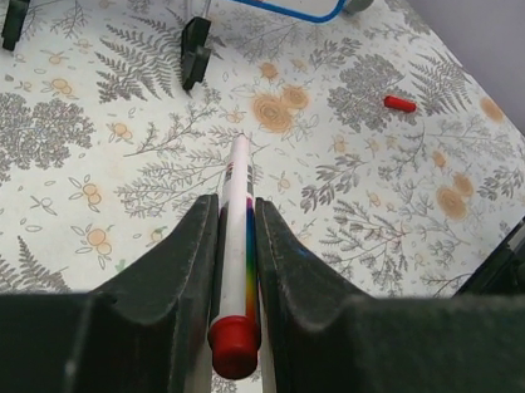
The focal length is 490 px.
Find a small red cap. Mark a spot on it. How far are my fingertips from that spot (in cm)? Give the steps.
Where the fingertips would meet: pixel (236, 211), depth ≈ 14.9 cm
Small red cap: pixel (232, 334), depth ≈ 9.2 cm
Forward = object depth - fingertip depth = 9.2 - 14.9 = -5.7 cm
Right of the fingertips ≈ 0.0 cm
Down from the fingertips ≈ 1.6 cm
Total distance = sqrt(forward^2 + right^2 + down^2) = sqrt((-5.7)^2 + 0.0^2 + 1.6^2) = 5.9 cm
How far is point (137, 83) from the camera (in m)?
0.42
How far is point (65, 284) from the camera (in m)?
0.31
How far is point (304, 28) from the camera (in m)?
0.57
